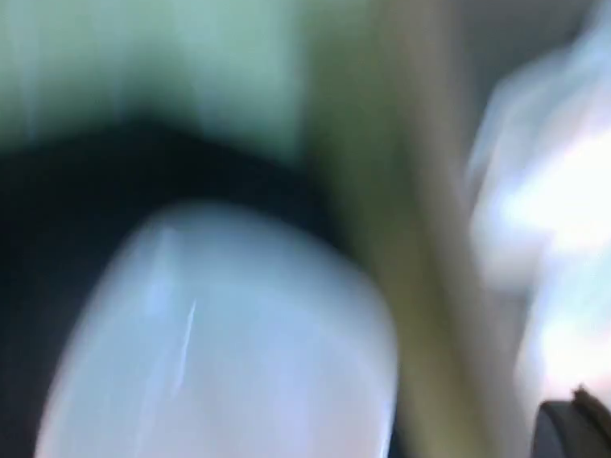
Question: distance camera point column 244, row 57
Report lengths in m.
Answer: 0.362 meters

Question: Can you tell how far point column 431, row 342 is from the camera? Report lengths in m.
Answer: 0.317 meters

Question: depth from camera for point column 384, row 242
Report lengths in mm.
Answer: 334 millimeters

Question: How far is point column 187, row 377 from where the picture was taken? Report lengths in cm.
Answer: 30.5 centimeters

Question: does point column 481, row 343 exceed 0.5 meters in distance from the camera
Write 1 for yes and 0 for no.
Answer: 0

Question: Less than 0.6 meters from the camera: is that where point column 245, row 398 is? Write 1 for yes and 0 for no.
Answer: 1

